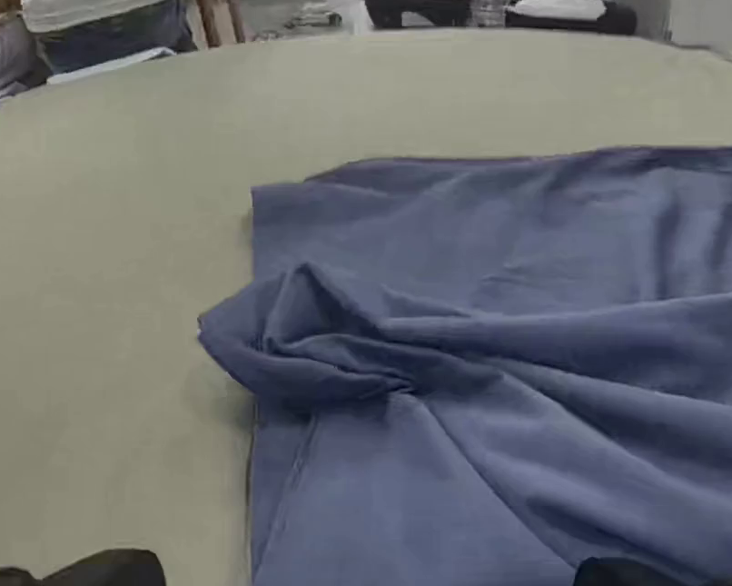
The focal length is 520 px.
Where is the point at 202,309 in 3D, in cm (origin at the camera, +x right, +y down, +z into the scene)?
(-7.7, 0.7, 23.5)

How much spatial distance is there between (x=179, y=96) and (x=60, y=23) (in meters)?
0.711

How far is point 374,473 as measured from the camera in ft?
0.512

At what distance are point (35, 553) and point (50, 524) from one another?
12 mm

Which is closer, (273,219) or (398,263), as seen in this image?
(398,263)

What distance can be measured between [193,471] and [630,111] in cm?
48.5

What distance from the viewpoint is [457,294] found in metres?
0.223

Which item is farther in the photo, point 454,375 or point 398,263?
point 398,263

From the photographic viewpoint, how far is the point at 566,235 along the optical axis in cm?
25.2

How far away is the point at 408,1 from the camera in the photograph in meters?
3.034

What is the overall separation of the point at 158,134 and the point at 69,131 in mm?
163

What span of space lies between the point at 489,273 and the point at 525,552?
0.133 meters

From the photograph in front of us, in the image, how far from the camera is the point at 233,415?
0.183 meters

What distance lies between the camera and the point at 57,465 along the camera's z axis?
0.166 meters

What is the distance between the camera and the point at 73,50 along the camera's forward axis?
998mm

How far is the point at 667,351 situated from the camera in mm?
170

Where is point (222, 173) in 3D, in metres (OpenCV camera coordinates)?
(-0.103, -0.088, 0.360)

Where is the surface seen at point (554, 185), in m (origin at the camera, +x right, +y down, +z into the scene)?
(0.110, -0.064, 0.288)

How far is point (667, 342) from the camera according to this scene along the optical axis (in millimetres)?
169

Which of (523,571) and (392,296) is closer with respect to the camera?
(523,571)

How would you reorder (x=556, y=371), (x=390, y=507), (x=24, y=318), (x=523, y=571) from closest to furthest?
(x=523, y=571)
(x=390, y=507)
(x=556, y=371)
(x=24, y=318)

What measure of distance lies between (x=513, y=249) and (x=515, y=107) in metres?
0.255

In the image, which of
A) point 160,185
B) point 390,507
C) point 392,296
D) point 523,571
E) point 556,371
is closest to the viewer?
point 523,571
